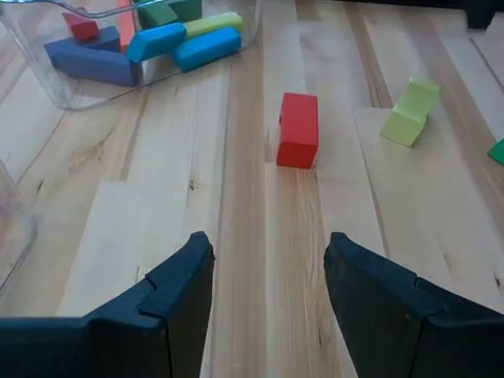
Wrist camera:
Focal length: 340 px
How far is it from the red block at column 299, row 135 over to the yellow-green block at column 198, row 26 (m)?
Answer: 0.188 m.
